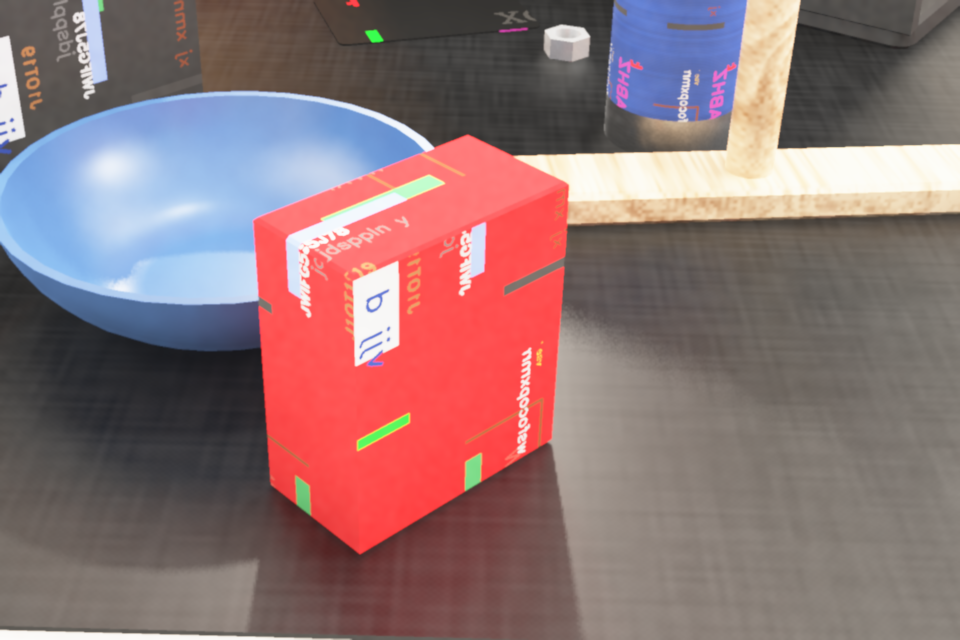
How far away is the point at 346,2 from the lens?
603 mm

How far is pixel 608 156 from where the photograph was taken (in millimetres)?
459

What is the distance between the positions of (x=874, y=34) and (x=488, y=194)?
329mm

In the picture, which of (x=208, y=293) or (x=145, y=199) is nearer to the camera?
(x=208, y=293)

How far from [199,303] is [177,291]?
6.4 centimetres

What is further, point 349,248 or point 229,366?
point 229,366

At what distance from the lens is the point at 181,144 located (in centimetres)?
43.6

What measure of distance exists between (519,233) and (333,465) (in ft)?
0.213

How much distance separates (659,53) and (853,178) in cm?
7.5

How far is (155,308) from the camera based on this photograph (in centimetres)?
33.7

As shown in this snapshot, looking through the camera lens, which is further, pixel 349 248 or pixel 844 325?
pixel 844 325

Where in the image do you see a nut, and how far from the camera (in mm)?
[566, 43], 553 mm

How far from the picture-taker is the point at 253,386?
367 mm

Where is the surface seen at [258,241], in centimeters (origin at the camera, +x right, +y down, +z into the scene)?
(-4.7, -1.6, 29.5)

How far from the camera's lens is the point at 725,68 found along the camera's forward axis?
18.55 inches

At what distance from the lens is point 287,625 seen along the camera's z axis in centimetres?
29.5

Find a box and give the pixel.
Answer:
[410, 334]

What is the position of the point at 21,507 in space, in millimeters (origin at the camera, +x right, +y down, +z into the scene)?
(-106, 43, 324)

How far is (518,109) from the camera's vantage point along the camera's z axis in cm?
51.7
